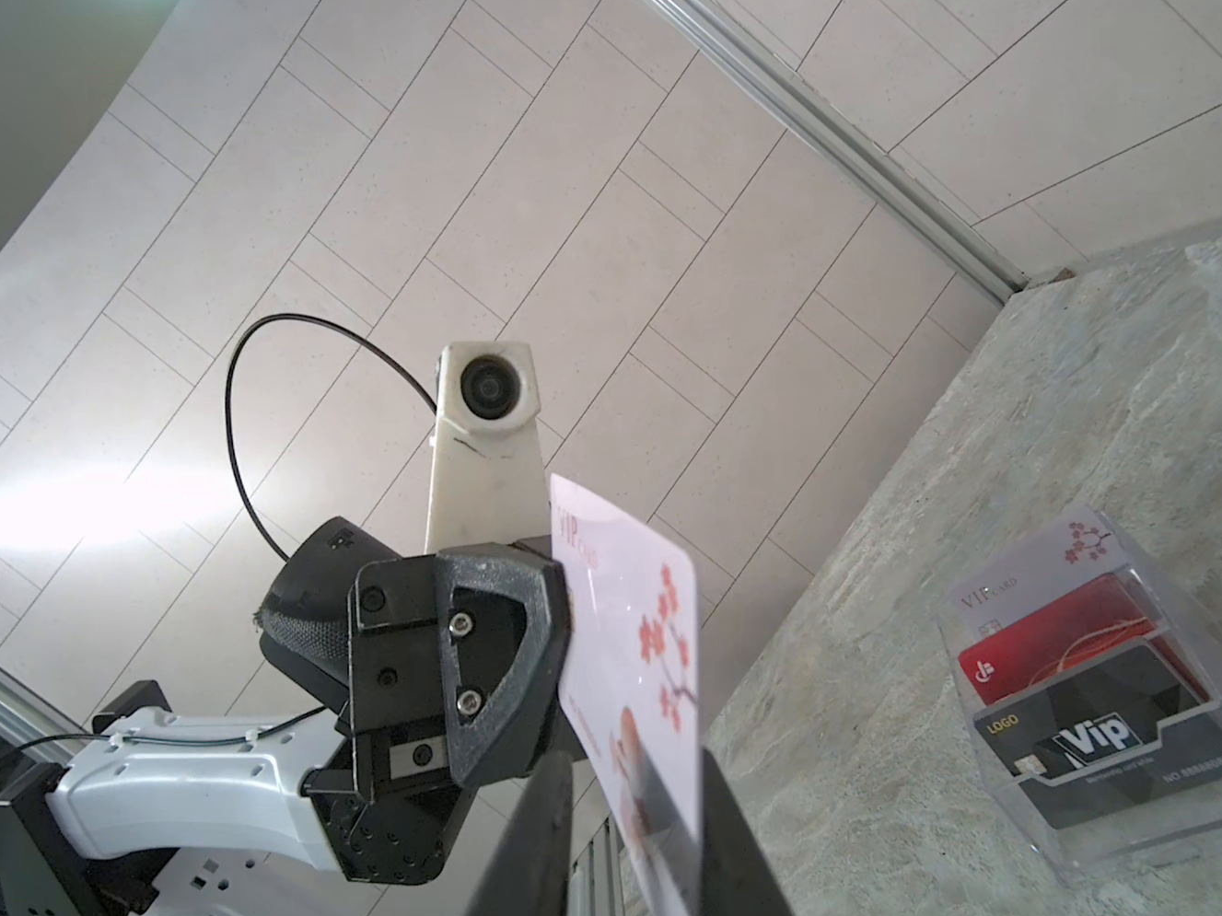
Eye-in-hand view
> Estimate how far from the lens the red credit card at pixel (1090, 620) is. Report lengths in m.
0.289
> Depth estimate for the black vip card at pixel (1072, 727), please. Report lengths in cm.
28.2
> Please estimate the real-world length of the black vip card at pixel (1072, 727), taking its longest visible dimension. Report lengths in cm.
8.3
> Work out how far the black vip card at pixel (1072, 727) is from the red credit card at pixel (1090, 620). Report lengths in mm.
46
